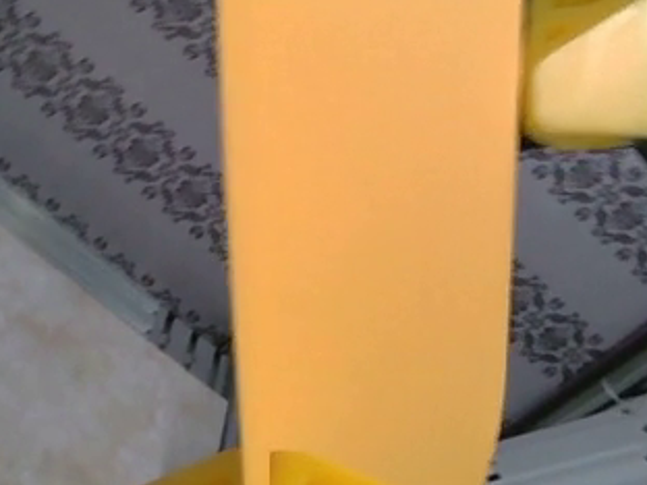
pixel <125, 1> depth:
65.8 cm.
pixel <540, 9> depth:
15.8 cm.
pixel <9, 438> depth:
51.5 cm.
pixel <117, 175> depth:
73.5 cm.
